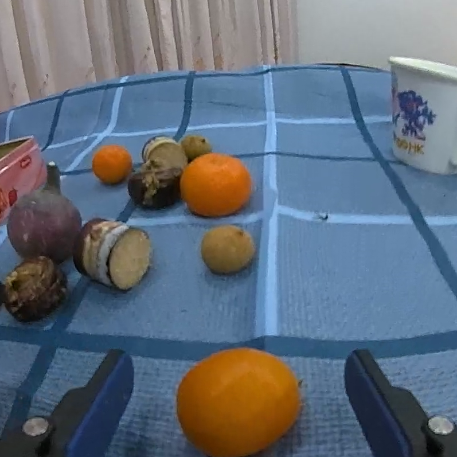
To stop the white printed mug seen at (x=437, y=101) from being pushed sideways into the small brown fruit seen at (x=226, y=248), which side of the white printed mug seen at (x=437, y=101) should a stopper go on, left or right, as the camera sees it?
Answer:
left
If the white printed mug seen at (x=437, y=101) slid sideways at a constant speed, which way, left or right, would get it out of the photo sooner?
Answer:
right
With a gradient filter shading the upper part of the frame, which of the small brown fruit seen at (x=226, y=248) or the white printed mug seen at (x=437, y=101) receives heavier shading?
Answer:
the white printed mug
